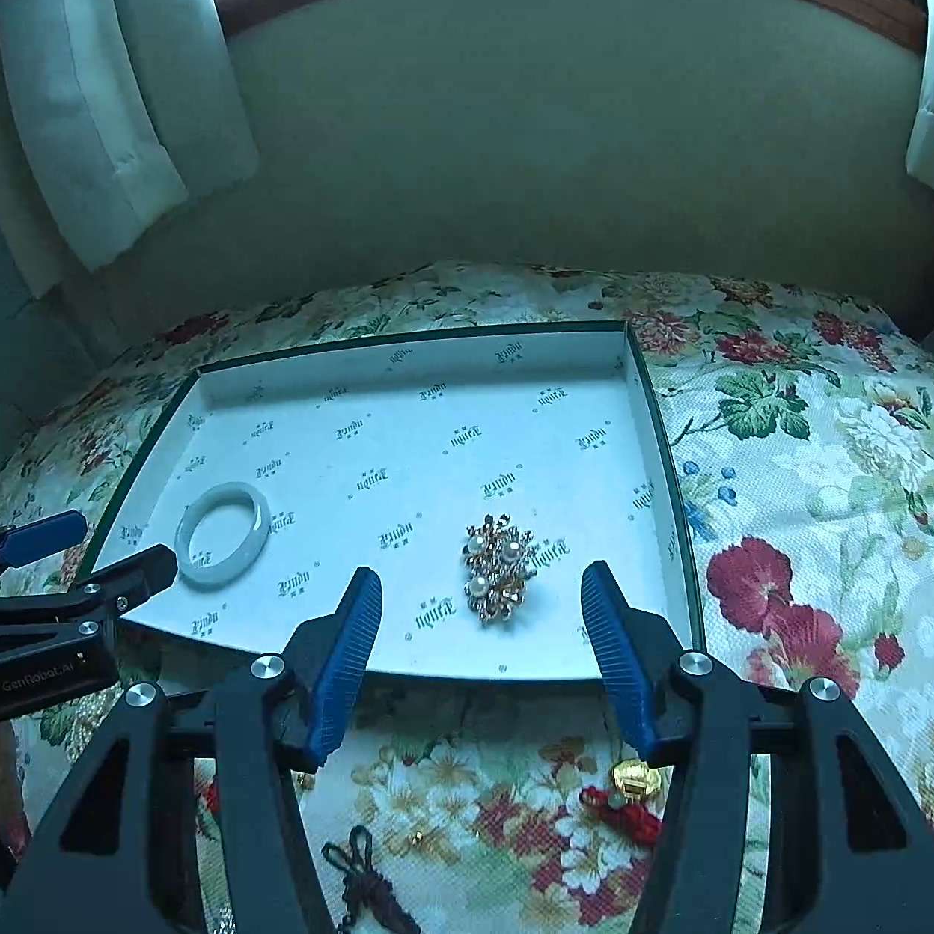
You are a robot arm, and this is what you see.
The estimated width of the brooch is 27 mm.
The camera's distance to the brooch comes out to 195 mm.
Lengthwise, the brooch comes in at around 49 mm.
